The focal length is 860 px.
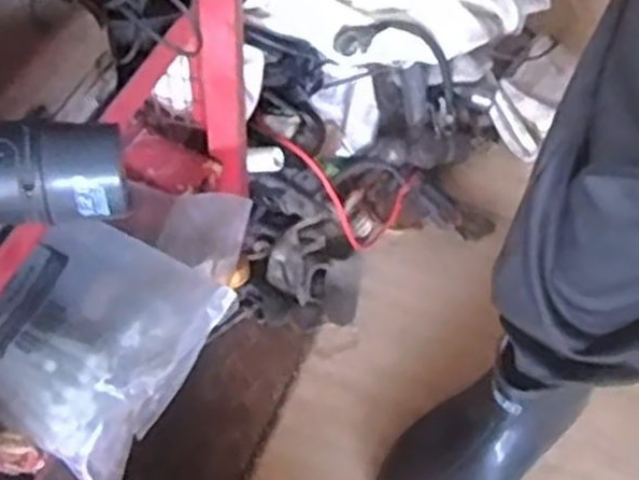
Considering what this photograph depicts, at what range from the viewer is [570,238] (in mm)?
633

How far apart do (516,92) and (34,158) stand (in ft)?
2.375

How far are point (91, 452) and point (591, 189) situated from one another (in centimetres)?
38.1

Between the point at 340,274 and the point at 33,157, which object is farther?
the point at 340,274

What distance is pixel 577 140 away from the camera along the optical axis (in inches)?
24.23

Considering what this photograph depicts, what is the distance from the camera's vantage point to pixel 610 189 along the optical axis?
0.560 metres

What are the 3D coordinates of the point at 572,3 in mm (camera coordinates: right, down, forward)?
(344, -320, 1179)

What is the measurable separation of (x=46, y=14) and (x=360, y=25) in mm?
450

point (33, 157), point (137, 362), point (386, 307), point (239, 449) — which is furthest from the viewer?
point (386, 307)

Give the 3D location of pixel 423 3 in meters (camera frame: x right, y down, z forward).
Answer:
(0.109, -0.246, 0.911)

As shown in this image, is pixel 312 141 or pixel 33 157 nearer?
pixel 33 157

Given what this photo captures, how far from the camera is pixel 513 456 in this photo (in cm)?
71.2

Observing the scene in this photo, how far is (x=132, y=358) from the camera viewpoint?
0.596m

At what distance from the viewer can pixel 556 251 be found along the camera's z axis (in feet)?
2.092

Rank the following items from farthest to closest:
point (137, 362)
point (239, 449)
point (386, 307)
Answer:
point (386, 307), point (239, 449), point (137, 362)

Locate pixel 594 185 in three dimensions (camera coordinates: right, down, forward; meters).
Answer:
(0.181, -0.036, 0.566)

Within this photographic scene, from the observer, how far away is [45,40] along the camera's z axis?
49.3 cm

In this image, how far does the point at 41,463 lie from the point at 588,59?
47.4 centimetres

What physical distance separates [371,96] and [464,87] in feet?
0.374

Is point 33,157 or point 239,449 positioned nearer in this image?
point 33,157

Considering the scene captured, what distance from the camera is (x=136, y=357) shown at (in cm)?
59.6

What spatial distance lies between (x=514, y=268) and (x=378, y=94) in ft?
1.071

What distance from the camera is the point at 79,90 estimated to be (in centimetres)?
52.1
